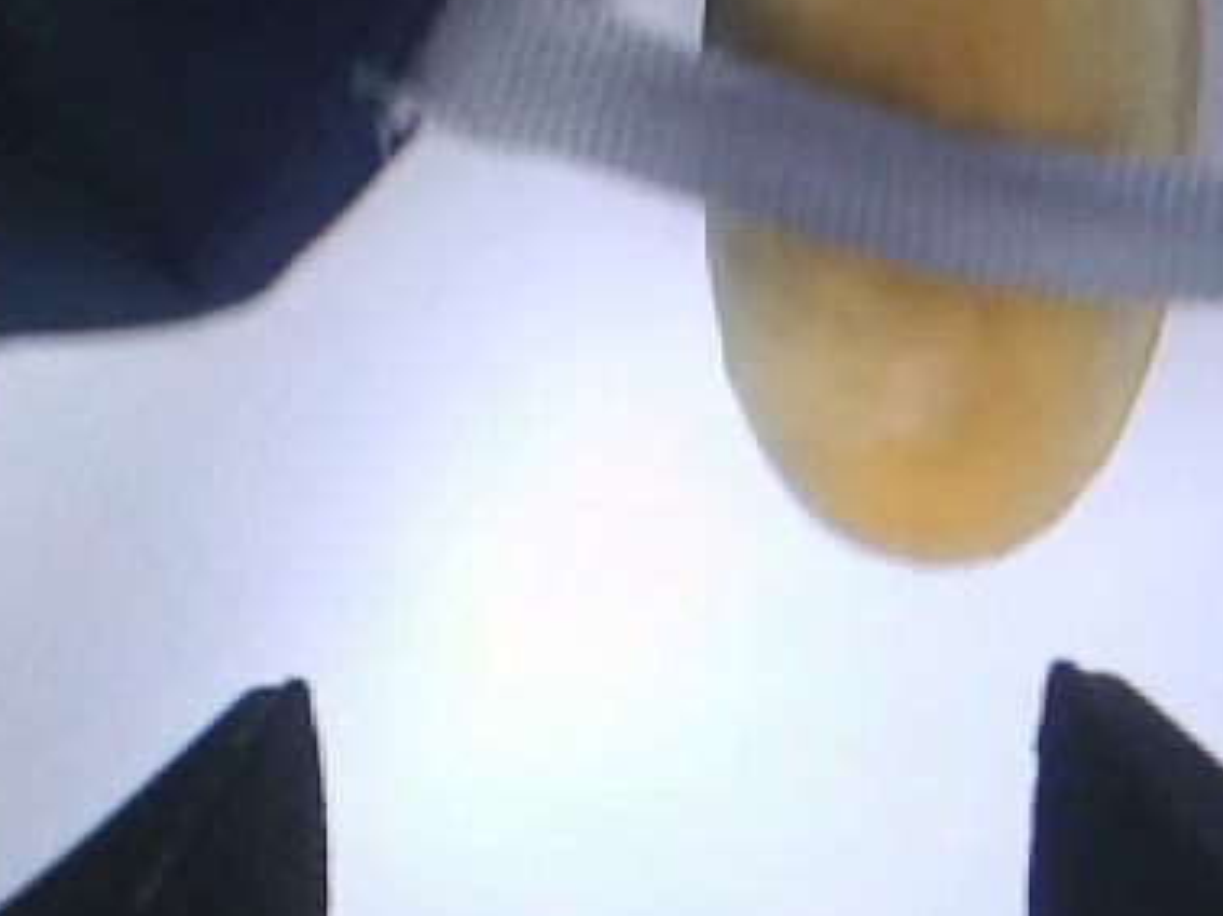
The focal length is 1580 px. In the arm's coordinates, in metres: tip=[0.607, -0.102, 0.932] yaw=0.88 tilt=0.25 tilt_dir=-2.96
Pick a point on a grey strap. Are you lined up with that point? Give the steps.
Grey strap: pixel (525, 66)
Spot straight below the gripper: (783, 491)
Error right in the picture ≈ -0.023 m
Error up in the picture ≈ 0.053 m
Picture right, in the arm's axes = (cos(yaw), sin(yaw)) = (cos(0.88), sin(0.88)) = (0.637, 0.771)
Picture up, in the arm's axes = (-sin(yaw), cos(yaw)) = (-0.771, 0.637)
Move = error right × picture right + error up × picture up = -0.023 × (0.637, 0.771) + 0.053 × (-0.771, 0.637) = (-0.056, 0.016) m
Goal = tip + move = (0.607, -0.102) + (-0.056, 0.016) = (0.551, -0.086) m
Length of the move = √((-0.056)² + 0.016²) = 0.058 m
Lined up (within 0.02 m)? 0.058 ≥ 0.02, so no
